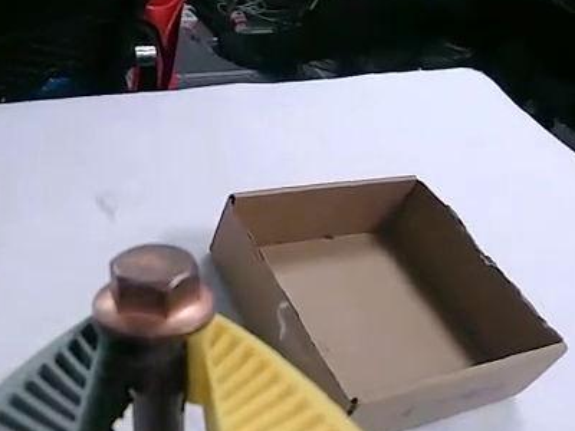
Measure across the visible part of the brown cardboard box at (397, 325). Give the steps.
Physical size ≈ 16.2 cm
Edges: (280, 188), (469, 408)
Apparent size = sqrt((469 - 280)^2 + (408 - 188)^2) = 290 px
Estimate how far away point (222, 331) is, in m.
0.115
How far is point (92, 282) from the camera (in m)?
0.390
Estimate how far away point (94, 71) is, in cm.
77.1
